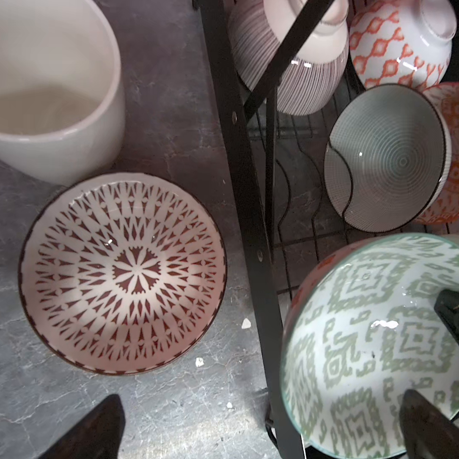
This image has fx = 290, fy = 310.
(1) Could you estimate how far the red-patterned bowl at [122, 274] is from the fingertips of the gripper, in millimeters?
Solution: 157 mm from the fingertips.
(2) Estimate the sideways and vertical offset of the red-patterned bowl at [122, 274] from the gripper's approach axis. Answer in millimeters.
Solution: Move the gripper 100 mm to the left and 25 mm down.
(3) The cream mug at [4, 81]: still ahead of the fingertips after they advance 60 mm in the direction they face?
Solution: yes
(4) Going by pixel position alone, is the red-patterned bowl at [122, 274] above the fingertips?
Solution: Yes.
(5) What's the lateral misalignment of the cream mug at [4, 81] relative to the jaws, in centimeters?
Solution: It's 15.1 cm to the left.
